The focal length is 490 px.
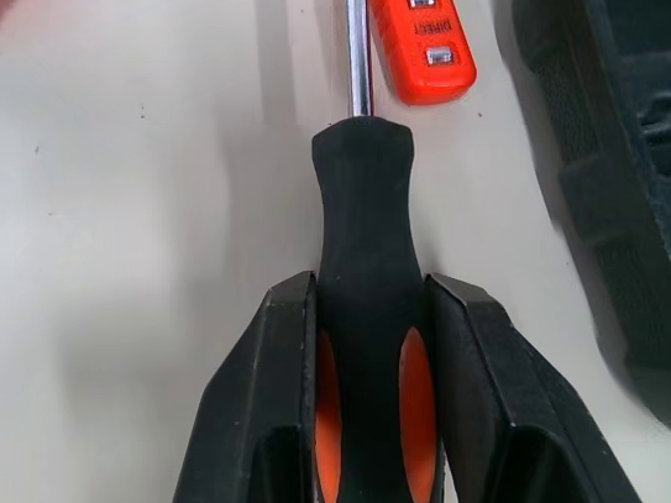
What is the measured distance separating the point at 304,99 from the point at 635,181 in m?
0.069

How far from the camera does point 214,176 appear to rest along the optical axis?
0.104 metres

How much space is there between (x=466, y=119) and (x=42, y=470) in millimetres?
113

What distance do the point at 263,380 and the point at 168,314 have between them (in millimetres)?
41

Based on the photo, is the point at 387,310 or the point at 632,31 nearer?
the point at 387,310

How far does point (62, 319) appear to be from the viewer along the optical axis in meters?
0.094

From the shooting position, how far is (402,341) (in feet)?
0.268

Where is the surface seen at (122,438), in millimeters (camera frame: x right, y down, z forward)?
(-41, 36, 92)

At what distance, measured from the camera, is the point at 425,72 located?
0.348 ft

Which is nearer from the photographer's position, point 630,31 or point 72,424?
point 72,424

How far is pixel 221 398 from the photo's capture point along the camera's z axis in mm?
64

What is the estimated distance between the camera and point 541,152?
0.370 ft

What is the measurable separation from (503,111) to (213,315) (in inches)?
3.10

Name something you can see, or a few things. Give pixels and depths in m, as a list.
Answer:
- screwdriver (365, 251): 0.086 m
- short orange tester (420, 35): 0.108 m

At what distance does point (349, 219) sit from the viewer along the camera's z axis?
8.8 cm

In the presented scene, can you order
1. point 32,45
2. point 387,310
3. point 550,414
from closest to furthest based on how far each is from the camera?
point 550,414, point 387,310, point 32,45

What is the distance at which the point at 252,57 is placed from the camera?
0.359 ft

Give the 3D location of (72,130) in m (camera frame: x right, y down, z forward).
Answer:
(-0.055, -0.025, 0.101)
